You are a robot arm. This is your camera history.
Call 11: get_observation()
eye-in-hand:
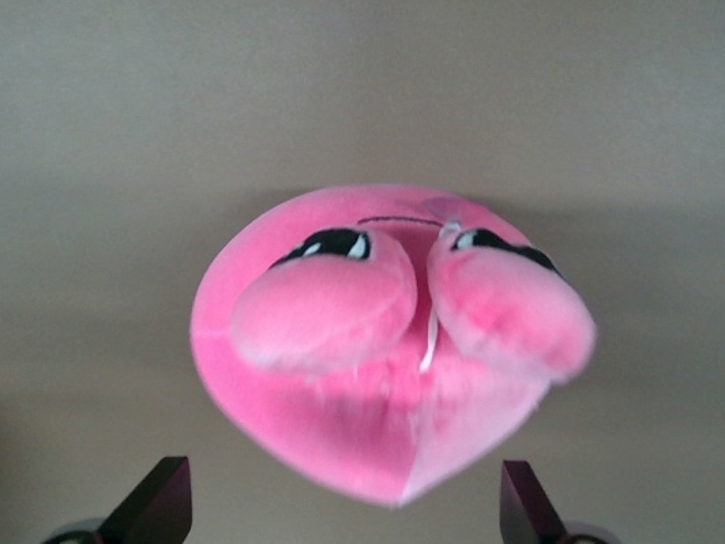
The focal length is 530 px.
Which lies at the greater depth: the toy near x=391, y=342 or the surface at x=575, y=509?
The surface at x=575, y=509
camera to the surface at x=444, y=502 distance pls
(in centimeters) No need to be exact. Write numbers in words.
Thirty-six centimetres
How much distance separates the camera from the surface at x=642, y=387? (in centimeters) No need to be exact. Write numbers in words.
Thirty-four centimetres
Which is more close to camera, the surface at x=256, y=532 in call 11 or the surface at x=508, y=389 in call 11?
The surface at x=508, y=389 in call 11
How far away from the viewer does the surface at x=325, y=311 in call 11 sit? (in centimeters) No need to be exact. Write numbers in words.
Fifteen centimetres
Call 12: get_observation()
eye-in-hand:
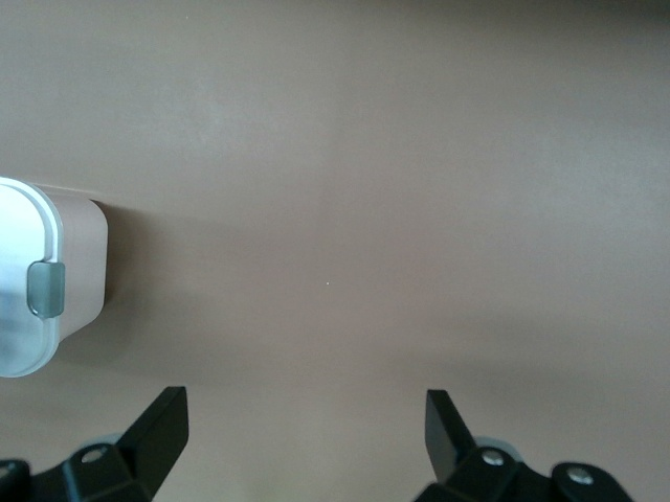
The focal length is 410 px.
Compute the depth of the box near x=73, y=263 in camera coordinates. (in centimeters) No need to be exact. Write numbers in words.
Fifty centimetres
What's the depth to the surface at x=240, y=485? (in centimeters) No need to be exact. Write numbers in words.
Sixty-five centimetres
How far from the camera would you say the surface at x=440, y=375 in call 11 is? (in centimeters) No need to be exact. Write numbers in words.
Twenty centimetres
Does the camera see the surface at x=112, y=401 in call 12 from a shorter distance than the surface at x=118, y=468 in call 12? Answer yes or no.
No
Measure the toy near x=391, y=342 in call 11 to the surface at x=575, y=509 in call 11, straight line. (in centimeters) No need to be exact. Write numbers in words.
Twenty-nine centimetres
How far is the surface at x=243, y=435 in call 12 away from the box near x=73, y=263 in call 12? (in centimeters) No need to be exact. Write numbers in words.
Thirty-five centimetres
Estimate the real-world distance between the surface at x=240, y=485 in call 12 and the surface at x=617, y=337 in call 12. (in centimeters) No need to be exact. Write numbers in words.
Sixty-two centimetres
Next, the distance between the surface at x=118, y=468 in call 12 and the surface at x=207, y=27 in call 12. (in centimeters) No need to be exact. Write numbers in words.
Fifty-nine centimetres
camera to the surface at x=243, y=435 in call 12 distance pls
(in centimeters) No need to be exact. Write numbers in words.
Sixty-three centimetres
